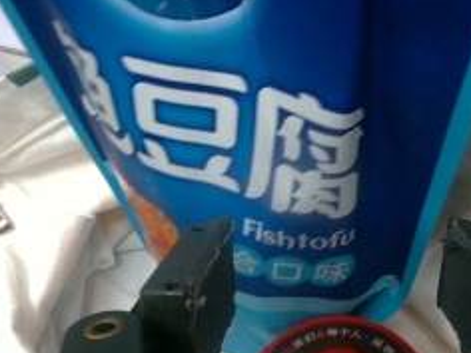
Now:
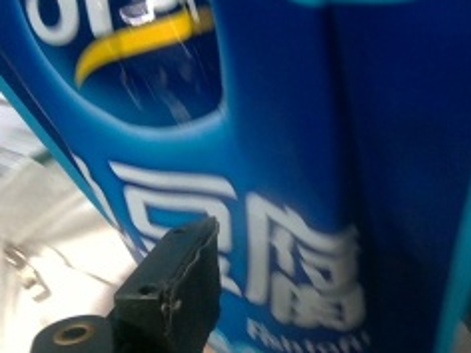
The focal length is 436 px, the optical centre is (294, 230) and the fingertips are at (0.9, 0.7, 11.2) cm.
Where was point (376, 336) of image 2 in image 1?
[359, 235]
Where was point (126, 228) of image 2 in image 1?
[128, 129]
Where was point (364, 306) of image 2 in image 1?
[356, 194]
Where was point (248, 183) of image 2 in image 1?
[262, 76]
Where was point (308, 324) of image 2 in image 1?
[304, 209]
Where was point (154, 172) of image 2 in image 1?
[169, 67]
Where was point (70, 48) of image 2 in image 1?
out of view
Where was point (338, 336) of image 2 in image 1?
[326, 232]
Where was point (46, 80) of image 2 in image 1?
out of view
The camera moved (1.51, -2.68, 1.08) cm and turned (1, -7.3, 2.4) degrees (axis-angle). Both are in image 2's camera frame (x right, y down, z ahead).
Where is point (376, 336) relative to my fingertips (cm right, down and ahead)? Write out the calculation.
Same point in image 1: (359, 235)
Lens distortion: small
Without the rotation = (359, 235) rotated by (-1, 7.3, -2.4) degrees = (418, 239)
Parallax in y = 239 - 336 = -97 px
Pixels from centre = 239 - 230 = 9 px
Depth = (focal length · move down - pixels from centre · move ahead) / parallax = (436 · (-2.68) - 9 · 1.08) / (-97) = (-1168.48 - 9.72) / (-97) = -1178.2 / (-97) = 12.1 cm
Right of the camera = (x - centre x) · depth / focal length = (376 - 294) · 12.1 / 436 = 2.3 cm
Down from the camera = (y - centre y) · depth / focal length = (336 - 230) · 12.1 / 436 = 2.9 cm
Offset = (right, down, depth) - fingertips = (2.3, 2.9, 12.1) - (0.9, 0.7, 11.2) = (1.4, 2.2, 0.9) cm
Between the fingers? no
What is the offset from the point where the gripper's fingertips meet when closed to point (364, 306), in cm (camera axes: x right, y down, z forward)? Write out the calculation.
Same point in image 1: (356, 194)
Lens distortion: small
Without the rotation = (356, 194) rotated by (-1, 7.3, -2.4) degrees = (412, 197)
Parallax in y = 197 - 306 = -109 px
Pixels from centre = 197 - 230 = -33 px
Depth = (focal length · move down - pixels from centre · move ahead) / parallax = (436 · (-2.68) - (-33) · 1.08) / (-109) = (-1168.48 - (-35.64)) / (-109) = -1132.84 / (-109) = 10.4 cm
Right of the camera = (x - centre x) · depth / focal length = (364 - 294) · 10.4 / 436 = 1.7 cm
Down from the camera = (y - centre y) · depth / focal length = (306 - 230) · 10.4 / 436 = 1.8 cm
Offset = (right, down, depth) - fingertips = (1.7, 1.8, 10.4) - (0.9, 0.7, 11.2) = (0.8, 1.1, -0.8) cm
Between the fingers? yes
